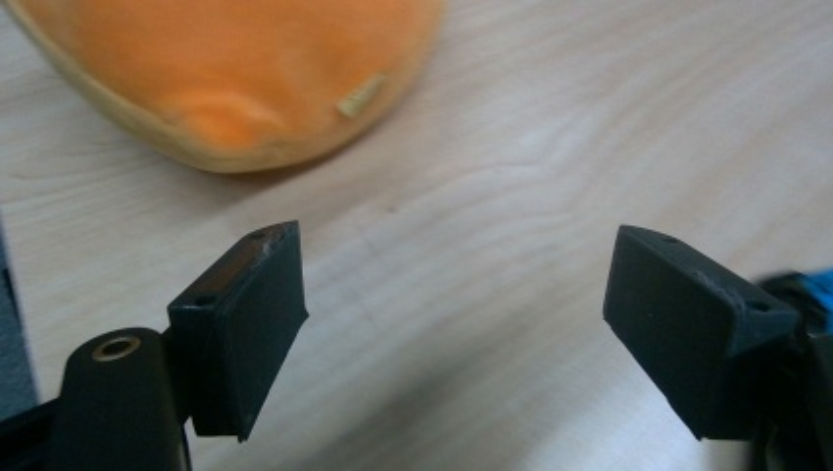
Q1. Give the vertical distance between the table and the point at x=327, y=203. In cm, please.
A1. 0.0 cm

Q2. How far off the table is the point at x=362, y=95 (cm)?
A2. 2.6 cm

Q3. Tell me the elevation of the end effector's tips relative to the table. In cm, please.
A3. 4.5 cm

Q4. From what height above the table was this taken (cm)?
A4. 15.0 cm

